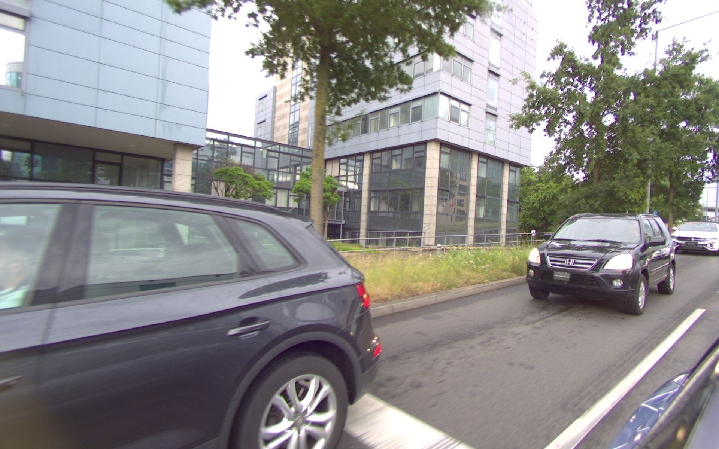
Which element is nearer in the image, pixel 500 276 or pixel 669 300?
pixel 669 300

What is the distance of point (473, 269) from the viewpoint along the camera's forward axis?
940 cm

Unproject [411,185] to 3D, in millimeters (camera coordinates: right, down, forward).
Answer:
(4466, -2620, 29325)

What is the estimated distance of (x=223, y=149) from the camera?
122 ft

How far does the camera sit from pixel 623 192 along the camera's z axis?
14.8 meters

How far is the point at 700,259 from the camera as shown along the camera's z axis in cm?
1380

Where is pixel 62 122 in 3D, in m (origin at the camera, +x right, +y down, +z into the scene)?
(-11.17, -3.59, 14.20)

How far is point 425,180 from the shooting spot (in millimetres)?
28234

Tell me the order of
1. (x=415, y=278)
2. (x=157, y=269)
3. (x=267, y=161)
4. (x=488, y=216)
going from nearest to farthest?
(x=157, y=269) → (x=415, y=278) → (x=488, y=216) → (x=267, y=161)

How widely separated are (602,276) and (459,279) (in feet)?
8.88

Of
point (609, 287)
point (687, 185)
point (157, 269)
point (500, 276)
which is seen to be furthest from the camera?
point (687, 185)

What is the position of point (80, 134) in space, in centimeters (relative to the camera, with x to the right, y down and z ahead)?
(-1201, -360, 1630)

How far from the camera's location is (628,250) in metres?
5.91

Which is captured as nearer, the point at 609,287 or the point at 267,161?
the point at 609,287

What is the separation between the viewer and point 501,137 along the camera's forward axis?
3204 cm

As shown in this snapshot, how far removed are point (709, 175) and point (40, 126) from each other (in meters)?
39.9

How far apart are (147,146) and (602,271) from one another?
1931cm

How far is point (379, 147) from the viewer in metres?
31.9

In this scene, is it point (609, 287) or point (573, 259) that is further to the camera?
point (573, 259)

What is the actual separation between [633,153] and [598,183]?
1683mm

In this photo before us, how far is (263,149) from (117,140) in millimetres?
18091

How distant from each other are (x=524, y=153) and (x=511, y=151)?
6.87 ft

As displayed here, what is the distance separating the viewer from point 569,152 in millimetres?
17909
